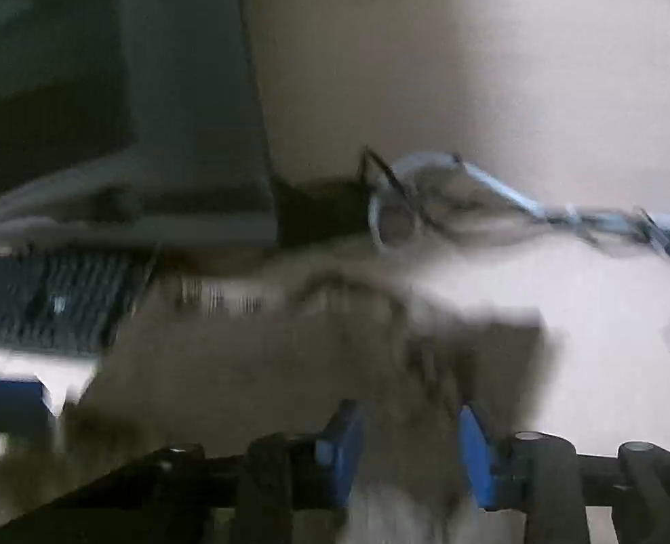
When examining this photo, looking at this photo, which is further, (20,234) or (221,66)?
(20,234)

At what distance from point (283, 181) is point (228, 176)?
0.753 ft

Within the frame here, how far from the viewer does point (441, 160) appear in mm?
407

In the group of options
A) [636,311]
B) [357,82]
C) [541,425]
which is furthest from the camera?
[357,82]

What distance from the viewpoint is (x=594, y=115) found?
366mm

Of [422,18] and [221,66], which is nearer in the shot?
[221,66]

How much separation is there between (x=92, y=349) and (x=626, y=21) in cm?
50.4

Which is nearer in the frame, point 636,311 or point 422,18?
point 636,311

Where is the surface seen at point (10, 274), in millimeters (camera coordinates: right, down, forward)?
(-376, -3, 500)

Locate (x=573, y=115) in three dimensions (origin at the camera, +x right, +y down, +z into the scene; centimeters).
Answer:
(19.3, -13.3, 37.5)

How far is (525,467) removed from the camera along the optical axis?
0.09 meters

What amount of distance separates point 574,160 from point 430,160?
124 mm

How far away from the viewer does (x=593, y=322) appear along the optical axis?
1.051 feet

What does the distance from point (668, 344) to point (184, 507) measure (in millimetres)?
325

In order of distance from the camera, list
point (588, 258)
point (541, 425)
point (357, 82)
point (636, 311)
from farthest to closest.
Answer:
point (357, 82) > point (588, 258) > point (636, 311) > point (541, 425)

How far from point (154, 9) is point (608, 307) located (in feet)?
1.22

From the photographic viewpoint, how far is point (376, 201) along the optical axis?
40.3 cm

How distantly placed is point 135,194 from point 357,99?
0.22m

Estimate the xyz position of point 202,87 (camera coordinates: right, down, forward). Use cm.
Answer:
(-8.3, -11.2, 29.0)

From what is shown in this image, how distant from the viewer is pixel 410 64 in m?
0.42

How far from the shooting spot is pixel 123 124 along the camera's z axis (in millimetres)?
333

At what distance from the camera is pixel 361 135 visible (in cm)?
47.4

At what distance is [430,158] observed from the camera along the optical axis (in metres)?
0.41
